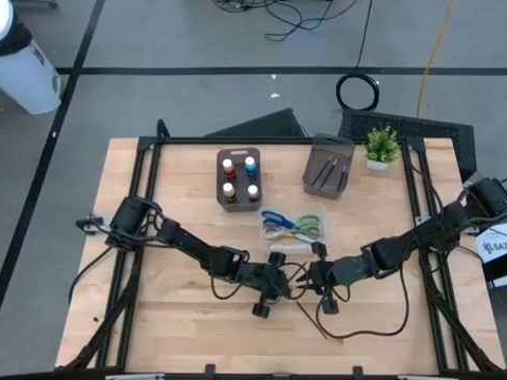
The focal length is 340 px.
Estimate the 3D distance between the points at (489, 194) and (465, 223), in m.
0.080
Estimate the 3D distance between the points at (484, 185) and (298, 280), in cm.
46.8
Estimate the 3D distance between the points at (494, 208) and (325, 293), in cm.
40.4
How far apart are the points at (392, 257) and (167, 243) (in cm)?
48.9
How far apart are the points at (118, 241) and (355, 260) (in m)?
0.610
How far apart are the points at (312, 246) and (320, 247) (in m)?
0.023
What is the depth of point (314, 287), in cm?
80.6
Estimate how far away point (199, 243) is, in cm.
76.8
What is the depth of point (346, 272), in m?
0.715
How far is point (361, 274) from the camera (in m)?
0.704
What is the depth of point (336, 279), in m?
0.780
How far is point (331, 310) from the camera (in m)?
0.772
